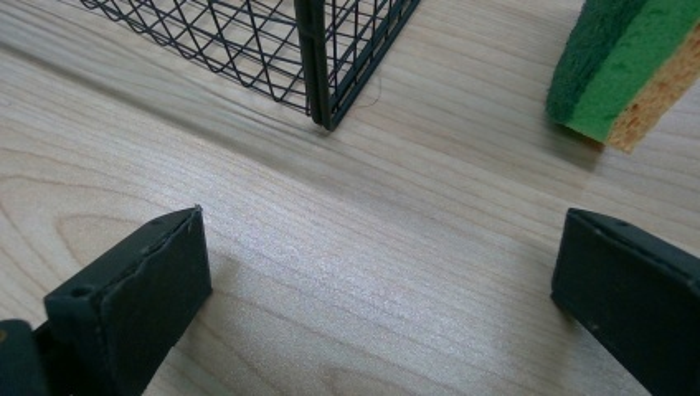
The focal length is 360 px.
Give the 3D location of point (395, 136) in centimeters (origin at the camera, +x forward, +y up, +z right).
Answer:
(11.8, 2.0, 1.5)

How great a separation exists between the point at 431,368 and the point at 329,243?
0.04m

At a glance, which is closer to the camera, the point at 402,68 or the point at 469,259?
the point at 469,259

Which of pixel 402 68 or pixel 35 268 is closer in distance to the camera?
pixel 35 268

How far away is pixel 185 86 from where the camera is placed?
0.419 feet

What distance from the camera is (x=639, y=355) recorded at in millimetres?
64

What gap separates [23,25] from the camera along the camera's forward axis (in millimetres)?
143

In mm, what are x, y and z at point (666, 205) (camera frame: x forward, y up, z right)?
(106, -2, 94)

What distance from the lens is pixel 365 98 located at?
0.410 feet

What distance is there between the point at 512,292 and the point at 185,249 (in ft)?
0.27

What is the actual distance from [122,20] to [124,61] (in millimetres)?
24

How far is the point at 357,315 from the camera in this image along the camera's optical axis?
9.3 cm

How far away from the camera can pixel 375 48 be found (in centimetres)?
13.5

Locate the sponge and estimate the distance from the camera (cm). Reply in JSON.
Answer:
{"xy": [628, 66], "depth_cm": 8.6}

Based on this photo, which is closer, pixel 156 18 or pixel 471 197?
pixel 471 197

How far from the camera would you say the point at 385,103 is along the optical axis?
124 millimetres

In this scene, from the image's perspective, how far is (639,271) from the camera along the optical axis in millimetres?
62

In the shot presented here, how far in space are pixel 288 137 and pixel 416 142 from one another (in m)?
0.04
